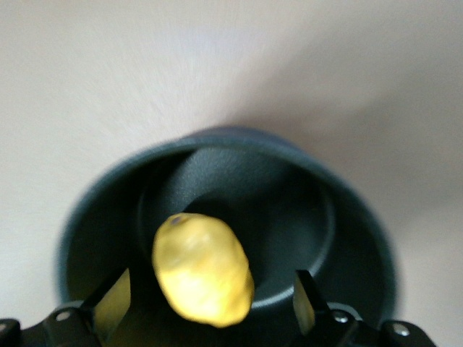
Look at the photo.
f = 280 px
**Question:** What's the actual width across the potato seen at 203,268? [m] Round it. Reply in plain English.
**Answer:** The potato seen at 203,268 has a width of 0.06 m.

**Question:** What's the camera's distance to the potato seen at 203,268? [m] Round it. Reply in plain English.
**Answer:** The z-distance from the camera to the potato seen at 203,268 is 0.17 m.

